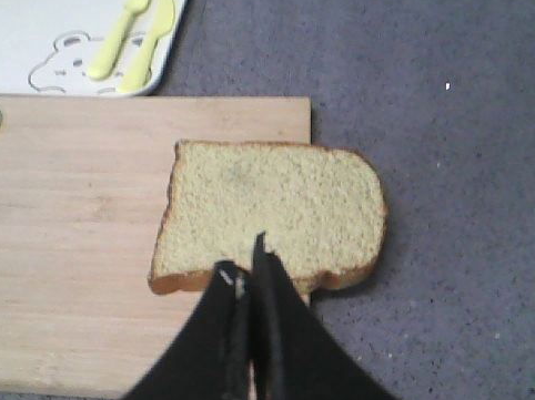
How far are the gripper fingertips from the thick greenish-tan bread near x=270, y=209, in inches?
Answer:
~9.1 inches
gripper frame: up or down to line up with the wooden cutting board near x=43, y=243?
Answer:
down
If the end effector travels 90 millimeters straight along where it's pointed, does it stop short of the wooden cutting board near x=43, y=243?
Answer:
yes
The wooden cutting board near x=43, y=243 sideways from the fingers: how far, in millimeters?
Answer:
left: 134 millimeters
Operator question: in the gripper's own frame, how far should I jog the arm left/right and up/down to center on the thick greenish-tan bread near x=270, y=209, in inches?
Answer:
right: 0.6 inches / down: 3.4 inches
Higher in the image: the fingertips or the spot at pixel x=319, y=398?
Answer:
the fingertips
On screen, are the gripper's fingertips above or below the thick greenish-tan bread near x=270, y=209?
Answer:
below
